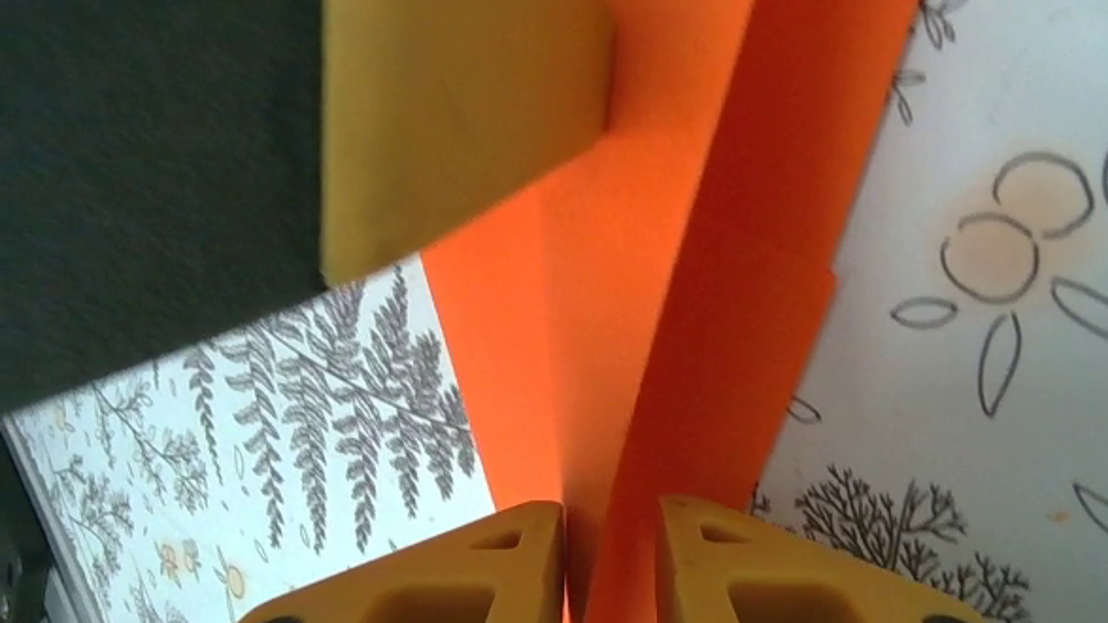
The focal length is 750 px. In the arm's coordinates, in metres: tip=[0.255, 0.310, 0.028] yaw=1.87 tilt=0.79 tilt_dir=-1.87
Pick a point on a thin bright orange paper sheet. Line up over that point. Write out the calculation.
Thin bright orange paper sheet: at (631, 308)
Where the gripper would land: (623, 529)
Gap right in the picture ~ 0.002 m
Gap up in the picture ~ 0.029 m
Picture right, in the arm's axes = (cos(yaw), sin(yaw)) = (cos(1.87), sin(1.87)) = (-0.295, 0.956)
Picture up, in the arm's axes = (-sin(yaw), cos(yaw)) = (-0.956, -0.295)
Move = gap right * picture right + gap up * picture up = 0.002 * (-0.295, 0.956) + 0.029 * (-0.956, -0.295) = (-0.028, -0.007) m
New position = tip + move = (0.255, 0.310) + (-0.028, -0.007) = (0.227, 0.303) m
Length of the move = sqrt((-0.028)**2 + (-0.007)**2) = 0.029 m
Lined up before the move (within 0.02 m)? 0.029 >= 0.02, so no
